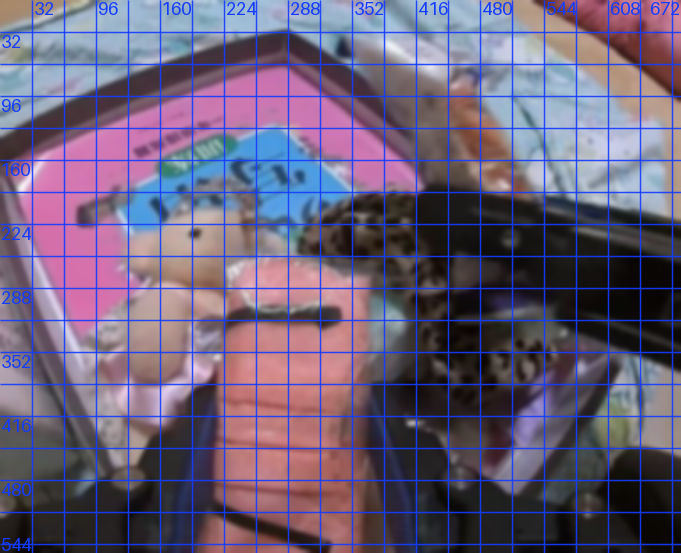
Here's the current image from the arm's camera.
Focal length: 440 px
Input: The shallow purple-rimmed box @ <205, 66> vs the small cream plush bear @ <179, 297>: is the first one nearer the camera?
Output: No.
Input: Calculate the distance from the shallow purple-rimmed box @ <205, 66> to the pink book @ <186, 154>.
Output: They're about 3.0 inches apart.
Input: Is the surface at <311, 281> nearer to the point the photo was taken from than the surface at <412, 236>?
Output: Yes.
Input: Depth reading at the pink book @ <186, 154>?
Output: About 9.2 inches.
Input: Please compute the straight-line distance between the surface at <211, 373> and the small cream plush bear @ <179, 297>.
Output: Around 0.9 inches, point to point.
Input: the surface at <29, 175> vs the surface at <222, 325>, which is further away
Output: The surface at <29, 175> lies farther out.
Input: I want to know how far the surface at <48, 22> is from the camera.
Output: 12.6 inches.
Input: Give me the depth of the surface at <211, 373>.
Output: Its depth is about 4.2 inches.
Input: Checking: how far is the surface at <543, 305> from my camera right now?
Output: The surface at <543, 305> sits about 5.1 inches away.
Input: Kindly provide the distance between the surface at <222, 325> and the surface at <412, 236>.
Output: 2.6 inches
